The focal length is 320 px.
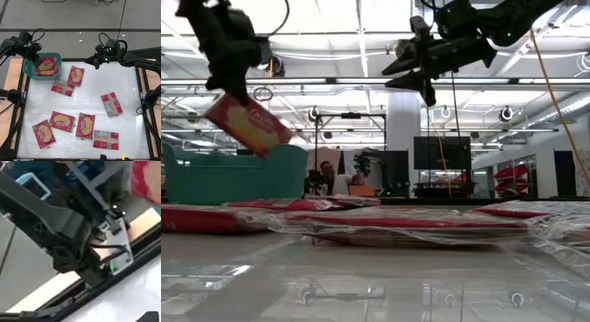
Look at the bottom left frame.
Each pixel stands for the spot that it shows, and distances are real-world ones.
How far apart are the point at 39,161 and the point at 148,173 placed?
2.309m

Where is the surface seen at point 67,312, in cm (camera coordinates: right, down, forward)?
(-2.3, 14.1, 65.3)

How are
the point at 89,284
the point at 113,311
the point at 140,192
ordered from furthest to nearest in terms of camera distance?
the point at 89,284 → the point at 113,311 → the point at 140,192

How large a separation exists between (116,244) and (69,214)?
0.114 m

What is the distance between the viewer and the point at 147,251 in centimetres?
59.4

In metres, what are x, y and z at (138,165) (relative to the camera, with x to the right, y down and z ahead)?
(0.070, -0.091, 0.389)

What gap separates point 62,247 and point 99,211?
7.353ft

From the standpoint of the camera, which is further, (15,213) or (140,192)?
(15,213)

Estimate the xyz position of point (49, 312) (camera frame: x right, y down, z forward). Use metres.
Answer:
(-0.059, 0.141, 0.662)

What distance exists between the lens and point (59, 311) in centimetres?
65.4

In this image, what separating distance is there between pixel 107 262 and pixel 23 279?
264.8 centimetres

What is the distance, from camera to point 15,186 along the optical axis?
0.590m

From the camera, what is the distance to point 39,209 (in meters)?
0.593

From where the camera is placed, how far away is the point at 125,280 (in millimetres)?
605

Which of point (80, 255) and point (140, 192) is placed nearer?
point (140, 192)

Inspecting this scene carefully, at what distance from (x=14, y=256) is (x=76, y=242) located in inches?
130.68

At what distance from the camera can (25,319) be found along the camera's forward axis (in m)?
0.662

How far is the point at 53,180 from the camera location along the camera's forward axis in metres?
2.631

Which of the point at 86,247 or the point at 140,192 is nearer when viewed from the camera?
the point at 140,192

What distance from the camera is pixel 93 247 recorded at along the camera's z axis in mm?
648

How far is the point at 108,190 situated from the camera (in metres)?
3.078

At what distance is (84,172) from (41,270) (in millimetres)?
962

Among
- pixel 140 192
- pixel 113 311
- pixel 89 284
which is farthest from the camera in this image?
pixel 89 284
